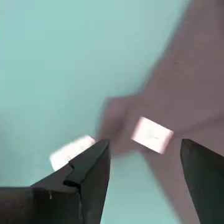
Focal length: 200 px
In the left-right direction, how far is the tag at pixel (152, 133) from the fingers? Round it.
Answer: 2 centimetres right
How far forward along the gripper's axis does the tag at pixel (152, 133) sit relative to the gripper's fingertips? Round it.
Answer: approx. 11 centimetres
